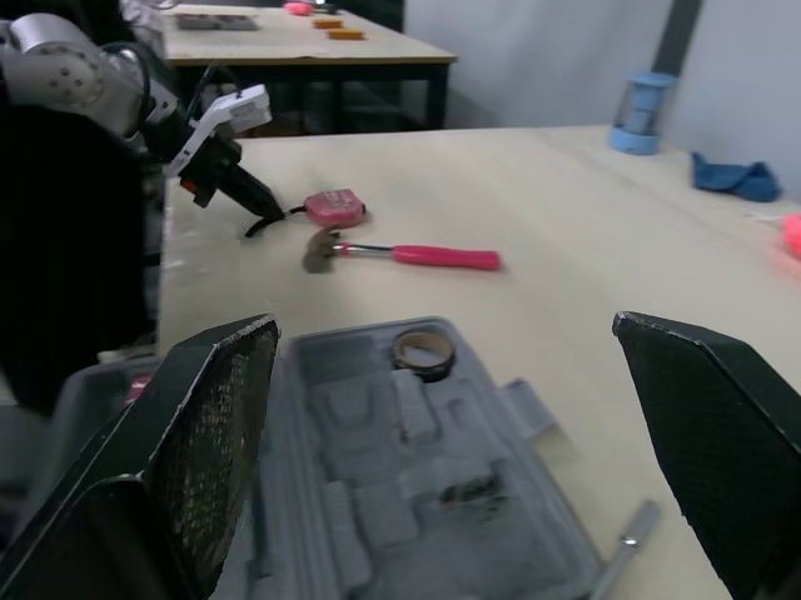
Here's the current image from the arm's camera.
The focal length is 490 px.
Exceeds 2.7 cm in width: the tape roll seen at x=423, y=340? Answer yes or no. Yes.
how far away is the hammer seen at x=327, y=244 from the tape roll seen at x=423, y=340 Roughly 16.2 cm.
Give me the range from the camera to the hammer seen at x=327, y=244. Roughly 45.2 cm.
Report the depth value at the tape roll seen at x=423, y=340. Roughly 33.9 cm.
